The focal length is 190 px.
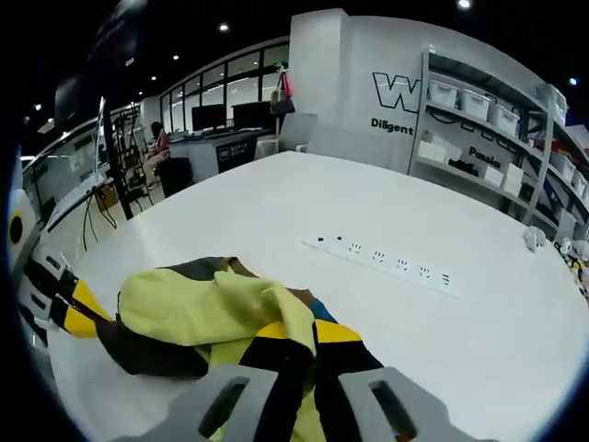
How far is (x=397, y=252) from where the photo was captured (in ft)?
1.01

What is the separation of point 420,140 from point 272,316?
1.86m

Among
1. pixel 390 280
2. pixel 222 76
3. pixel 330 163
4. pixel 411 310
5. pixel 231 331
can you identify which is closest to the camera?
pixel 231 331

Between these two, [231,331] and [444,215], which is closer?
[231,331]

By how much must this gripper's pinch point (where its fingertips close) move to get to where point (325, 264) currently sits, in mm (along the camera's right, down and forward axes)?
(20, -5, 157)

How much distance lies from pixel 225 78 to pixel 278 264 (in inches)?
176.06

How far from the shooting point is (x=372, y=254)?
0.999 feet

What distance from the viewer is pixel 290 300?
0.311ft

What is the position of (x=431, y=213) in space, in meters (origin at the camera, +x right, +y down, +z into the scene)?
(0.339, -0.047, 0.440)

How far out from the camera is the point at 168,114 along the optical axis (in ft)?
12.93

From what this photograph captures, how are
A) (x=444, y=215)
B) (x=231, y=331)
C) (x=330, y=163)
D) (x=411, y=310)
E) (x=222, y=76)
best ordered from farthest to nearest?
(x=222, y=76), (x=330, y=163), (x=444, y=215), (x=411, y=310), (x=231, y=331)

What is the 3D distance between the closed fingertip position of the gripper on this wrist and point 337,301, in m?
0.11

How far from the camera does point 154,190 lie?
2569 millimetres

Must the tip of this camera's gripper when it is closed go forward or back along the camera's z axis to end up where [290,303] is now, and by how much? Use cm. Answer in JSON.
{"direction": "back", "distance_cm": 3.5}

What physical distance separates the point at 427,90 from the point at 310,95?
4.434ft

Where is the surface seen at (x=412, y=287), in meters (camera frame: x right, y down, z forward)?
(0.158, 0.083, 0.244)

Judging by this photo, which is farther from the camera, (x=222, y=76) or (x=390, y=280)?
(x=222, y=76)

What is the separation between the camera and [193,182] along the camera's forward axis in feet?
6.76

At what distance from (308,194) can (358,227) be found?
174mm

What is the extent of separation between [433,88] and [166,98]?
256.59 inches

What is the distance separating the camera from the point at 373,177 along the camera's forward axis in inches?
25.58

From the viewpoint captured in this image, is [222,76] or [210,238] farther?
[222,76]

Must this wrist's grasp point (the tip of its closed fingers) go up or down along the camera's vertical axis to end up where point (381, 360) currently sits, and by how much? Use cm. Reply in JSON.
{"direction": "down", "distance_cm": 8.2}

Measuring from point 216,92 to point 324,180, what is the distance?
14.185ft

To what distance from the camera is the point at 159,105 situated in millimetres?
3761

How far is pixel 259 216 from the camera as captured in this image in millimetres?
392

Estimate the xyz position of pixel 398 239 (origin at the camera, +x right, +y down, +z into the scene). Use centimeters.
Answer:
(17.7, 1.8, 33.9)
